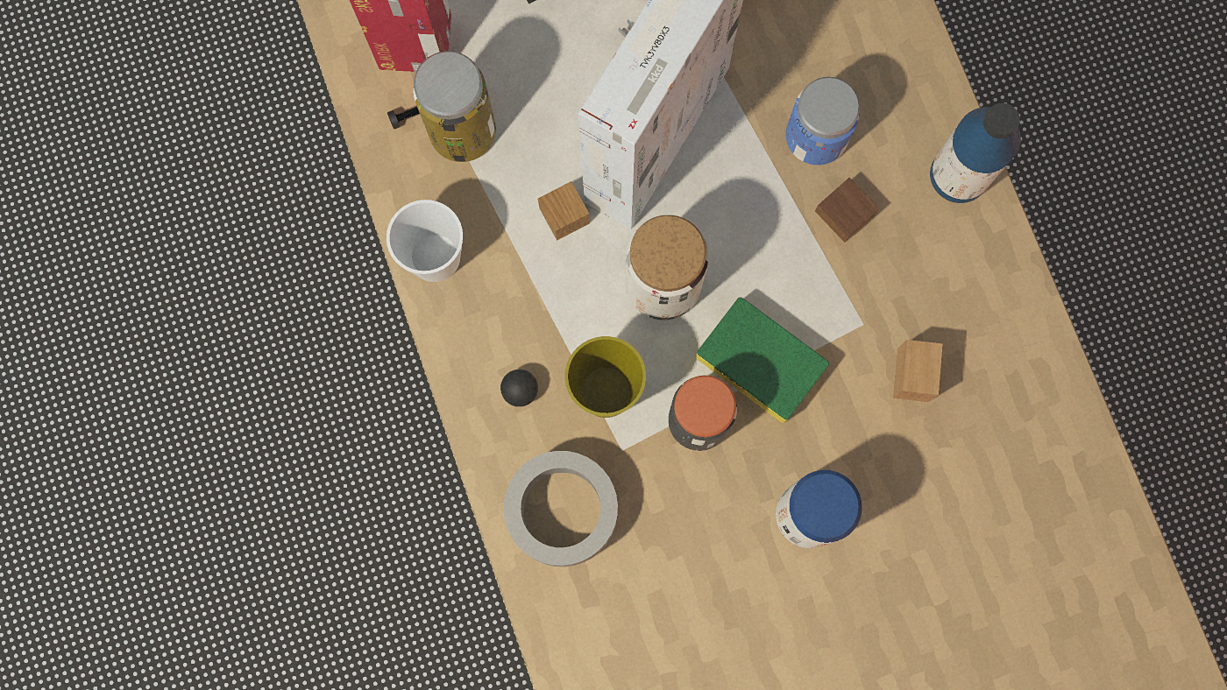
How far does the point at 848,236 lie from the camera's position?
1.483 m

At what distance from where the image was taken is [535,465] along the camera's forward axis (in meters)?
1.414

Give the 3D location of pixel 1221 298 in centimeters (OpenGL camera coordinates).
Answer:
(101.1, 7.8, -245.3)

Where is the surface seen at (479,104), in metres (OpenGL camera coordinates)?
(-0.127, 0.228, -1.397)

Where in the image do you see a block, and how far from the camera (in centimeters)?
(563, 210), 146.9 centimeters

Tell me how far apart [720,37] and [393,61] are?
1.169ft

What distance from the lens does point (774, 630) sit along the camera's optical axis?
1.433m

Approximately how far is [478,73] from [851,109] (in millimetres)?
361

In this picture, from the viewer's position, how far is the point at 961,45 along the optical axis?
2.534 meters

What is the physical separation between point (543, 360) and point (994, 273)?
465 mm

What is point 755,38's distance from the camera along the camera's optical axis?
1.542 meters

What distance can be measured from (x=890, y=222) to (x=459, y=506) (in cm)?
110.4

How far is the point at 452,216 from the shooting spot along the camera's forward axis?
142.4 centimetres

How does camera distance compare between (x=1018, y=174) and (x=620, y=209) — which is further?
(x=1018, y=174)

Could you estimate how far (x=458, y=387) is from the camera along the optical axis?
1476mm

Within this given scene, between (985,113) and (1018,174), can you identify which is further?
(1018,174)

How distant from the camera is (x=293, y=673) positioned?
2.345 metres

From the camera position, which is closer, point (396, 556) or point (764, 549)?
point (764, 549)
